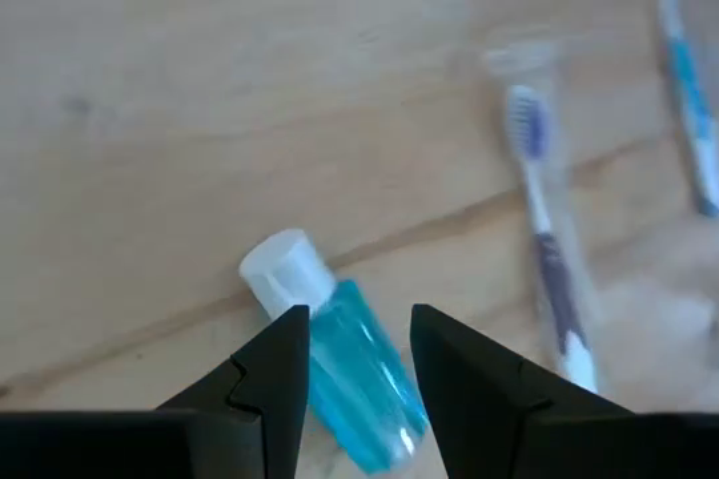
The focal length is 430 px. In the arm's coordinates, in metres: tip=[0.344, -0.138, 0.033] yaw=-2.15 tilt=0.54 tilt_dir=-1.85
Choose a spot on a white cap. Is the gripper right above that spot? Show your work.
White cap: at (288, 273)
Where the gripper would land: (313, 294)
Offset right in the image ≈ -0.008 m
Offset up in the image ≈ 0.007 m
Image right, in the arm's axes = (cos(yaw), sin(yaw)) = (cos(-2.15), sin(-2.15)) = (-0.547, -0.837)
Image up, in the arm's axes = (-sin(yaw), cos(yaw)) = (0.837, -0.547)
Move = offset right × image right + offset up × image up = -0.008 × (-0.547, -0.837) + 0.007 × (0.837, -0.547) = (0.010, 0.003) m
Goal = tip + move = (0.344, -0.138) + (0.010, 0.003) = (0.354, -0.135) m
Length of the move = √(0.010² + 0.003²) = 0.010 m
Lined up (within 0.02 m)? 0.010 < 0.02, so yes
